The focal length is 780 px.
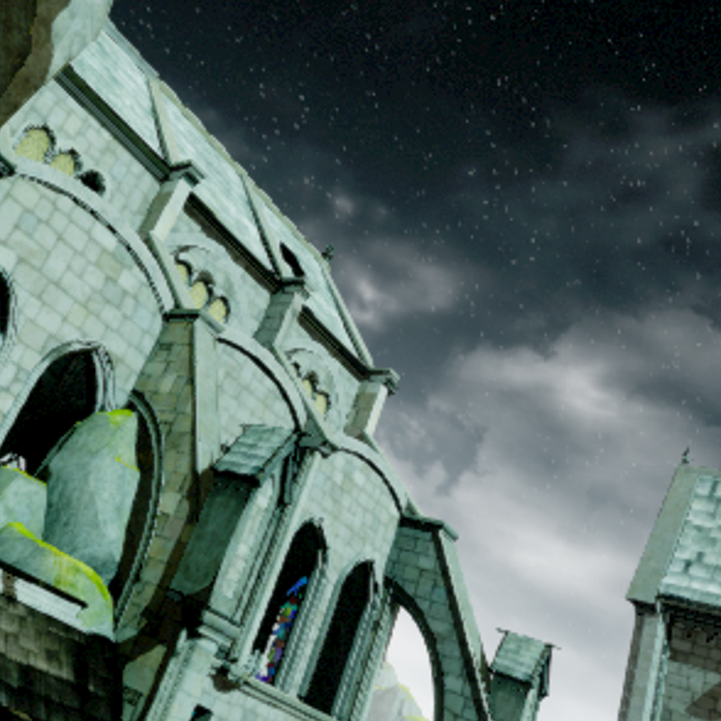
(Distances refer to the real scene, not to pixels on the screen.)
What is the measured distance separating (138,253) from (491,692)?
48.5ft

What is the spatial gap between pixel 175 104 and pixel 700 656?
2429cm

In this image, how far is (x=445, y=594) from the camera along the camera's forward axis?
79.7 feet

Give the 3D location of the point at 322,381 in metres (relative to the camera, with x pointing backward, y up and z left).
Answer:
(-28.34, -0.68, 1.54)

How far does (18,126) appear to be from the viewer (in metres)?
17.9

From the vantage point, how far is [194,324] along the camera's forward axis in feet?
56.1

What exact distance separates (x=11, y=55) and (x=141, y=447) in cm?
999

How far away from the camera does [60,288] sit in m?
15.5

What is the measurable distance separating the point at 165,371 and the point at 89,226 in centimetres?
358

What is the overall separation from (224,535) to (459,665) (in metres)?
11.9

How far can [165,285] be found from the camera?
698 inches

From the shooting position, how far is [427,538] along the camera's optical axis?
1003 inches

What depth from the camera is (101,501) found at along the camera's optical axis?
1489 centimetres

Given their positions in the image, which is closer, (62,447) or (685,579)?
(62,447)

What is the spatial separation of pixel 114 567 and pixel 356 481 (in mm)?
10676

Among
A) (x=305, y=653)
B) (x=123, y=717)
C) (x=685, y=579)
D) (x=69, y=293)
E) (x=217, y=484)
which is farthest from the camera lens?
(x=685, y=579)

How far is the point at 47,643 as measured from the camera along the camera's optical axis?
476 inches

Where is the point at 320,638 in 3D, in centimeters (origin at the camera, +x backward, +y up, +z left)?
(-2292, -768, 135)

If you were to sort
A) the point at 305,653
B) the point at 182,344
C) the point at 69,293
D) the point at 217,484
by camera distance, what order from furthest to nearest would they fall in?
the point at 305,653, the point at 182,344, the point at 69,293, the point at 217,484

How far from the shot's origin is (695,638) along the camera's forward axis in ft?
86.1

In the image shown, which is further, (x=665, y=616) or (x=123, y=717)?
(x=665, y=616)

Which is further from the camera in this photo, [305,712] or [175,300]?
[305,712]

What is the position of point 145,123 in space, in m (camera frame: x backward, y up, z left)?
(-23.18, 7.40, 6.71)
